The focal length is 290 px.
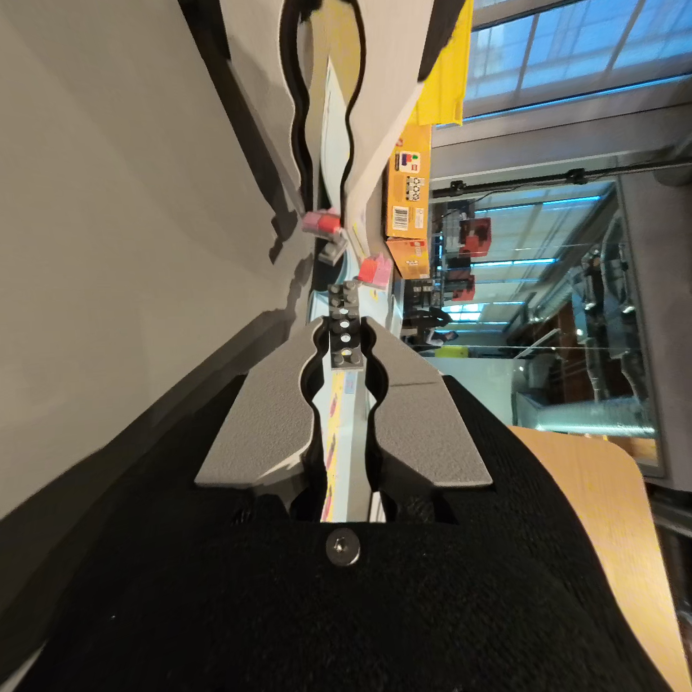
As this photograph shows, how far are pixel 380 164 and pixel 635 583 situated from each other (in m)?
0.580

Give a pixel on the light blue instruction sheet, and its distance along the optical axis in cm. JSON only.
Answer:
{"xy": [338, 408], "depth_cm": 25.4}

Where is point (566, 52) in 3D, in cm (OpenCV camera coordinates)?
(180.4, -240.0, 237.6)

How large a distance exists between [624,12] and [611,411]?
3.685 metres

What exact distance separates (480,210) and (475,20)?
219.6cm

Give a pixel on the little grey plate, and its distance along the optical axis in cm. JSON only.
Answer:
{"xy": [333, 251], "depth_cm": 13.4}

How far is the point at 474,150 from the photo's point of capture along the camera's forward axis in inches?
120.28

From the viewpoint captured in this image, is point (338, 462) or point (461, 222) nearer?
point (338, 462)

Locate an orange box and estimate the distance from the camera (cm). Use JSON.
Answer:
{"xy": [408, 202], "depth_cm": 40.8}

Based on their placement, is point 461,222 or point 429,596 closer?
point 429,596

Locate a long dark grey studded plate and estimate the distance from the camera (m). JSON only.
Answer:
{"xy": [344, 331], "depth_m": 0.145}

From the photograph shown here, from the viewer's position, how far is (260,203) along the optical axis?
0.449ft

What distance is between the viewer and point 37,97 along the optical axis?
61 mm

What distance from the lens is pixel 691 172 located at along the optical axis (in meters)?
2.374

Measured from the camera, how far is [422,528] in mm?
53

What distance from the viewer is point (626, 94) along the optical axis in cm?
254.8

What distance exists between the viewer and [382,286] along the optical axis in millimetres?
156

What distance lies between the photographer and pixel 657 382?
88.67 inches

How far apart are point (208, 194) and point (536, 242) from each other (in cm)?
588.5

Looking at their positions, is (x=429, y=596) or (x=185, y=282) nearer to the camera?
(x=429, y=596)

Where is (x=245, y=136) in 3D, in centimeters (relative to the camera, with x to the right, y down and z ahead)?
(-4.4, -9.1, 12.6)
